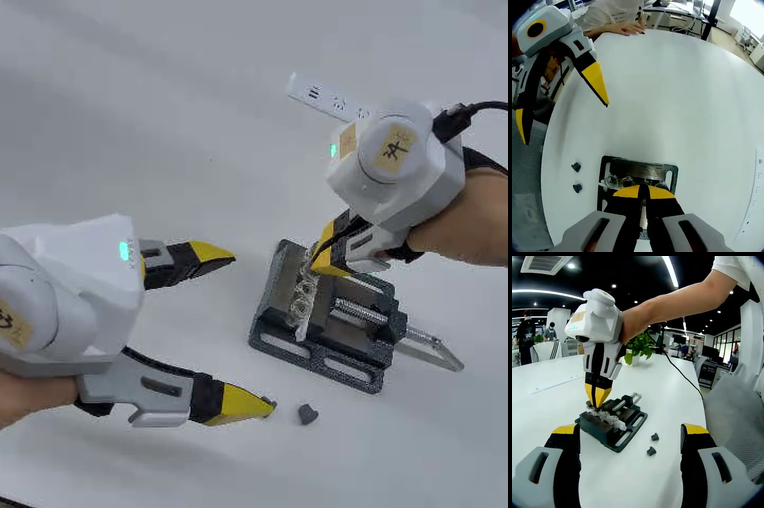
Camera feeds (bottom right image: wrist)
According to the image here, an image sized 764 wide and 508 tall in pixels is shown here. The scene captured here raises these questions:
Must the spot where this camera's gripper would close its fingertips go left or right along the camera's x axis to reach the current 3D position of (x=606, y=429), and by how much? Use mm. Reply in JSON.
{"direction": "left", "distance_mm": 49}

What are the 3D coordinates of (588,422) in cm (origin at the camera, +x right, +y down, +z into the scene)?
(-9.8, 8.2, 19.7)

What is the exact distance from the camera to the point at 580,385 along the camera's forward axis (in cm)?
43.6

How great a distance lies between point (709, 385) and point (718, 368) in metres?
0.537

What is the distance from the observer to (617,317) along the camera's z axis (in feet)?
0.483

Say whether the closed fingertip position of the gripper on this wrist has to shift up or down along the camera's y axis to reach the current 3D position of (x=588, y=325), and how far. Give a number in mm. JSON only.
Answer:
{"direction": "up", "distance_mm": 125}

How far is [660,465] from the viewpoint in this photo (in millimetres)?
165

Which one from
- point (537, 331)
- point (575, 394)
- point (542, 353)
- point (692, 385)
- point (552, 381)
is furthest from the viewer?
point (537, 331)

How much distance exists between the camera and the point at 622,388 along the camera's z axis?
47.3 cm

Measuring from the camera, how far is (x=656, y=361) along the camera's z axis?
3.999 feet

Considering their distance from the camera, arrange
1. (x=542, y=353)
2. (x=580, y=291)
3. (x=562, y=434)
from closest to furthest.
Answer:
(x=562, y=434), (x=542, y=353), (x=580, y=291)

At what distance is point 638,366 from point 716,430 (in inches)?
28.95

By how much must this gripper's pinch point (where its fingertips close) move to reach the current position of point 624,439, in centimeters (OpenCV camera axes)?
(-2.0, 7.3, 10.1)

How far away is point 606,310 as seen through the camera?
0.116m

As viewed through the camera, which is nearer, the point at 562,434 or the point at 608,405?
the point at 562,434

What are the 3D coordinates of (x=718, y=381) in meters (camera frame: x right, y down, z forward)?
(0.359, 0.001, 0.397)

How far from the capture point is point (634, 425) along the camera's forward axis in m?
0.268

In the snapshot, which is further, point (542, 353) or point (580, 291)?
point (580, 291)

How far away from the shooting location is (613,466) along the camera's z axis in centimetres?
15.3

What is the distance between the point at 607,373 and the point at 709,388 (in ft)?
10.367

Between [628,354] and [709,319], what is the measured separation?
19.911 feet

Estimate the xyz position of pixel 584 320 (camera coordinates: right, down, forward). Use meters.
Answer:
(-0.066, -0.078, 0.111)

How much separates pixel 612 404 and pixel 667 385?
0.359 m

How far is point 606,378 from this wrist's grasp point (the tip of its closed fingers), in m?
0.103

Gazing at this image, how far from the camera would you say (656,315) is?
0.577 ft

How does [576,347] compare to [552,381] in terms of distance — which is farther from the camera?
[576,347]

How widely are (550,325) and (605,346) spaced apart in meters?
4.575
